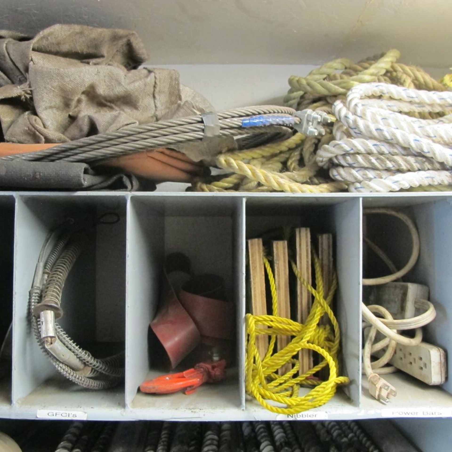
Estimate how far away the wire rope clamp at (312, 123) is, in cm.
81.8
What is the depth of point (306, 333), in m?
0.791
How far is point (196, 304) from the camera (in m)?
0.962
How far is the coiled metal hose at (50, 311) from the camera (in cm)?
80.1
